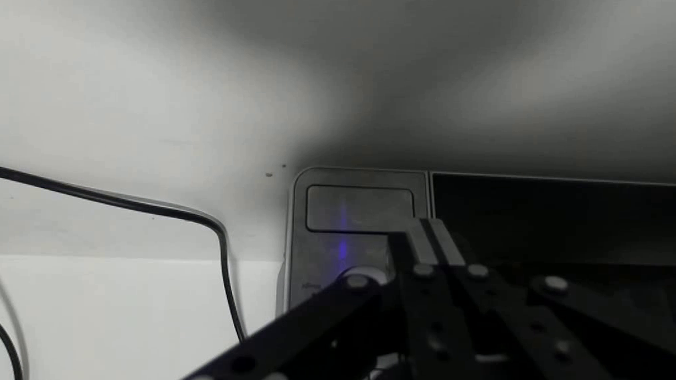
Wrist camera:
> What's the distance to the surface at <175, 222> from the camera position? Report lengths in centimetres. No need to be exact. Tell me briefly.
Roughly 41 centimeters.
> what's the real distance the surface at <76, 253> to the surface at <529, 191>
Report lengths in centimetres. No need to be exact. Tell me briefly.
48 centimeters
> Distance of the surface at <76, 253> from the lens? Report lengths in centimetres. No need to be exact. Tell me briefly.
It's roughly 51 centimeters from the lens.
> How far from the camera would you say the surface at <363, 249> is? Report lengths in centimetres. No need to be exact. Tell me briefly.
Close to 25 centimeters.
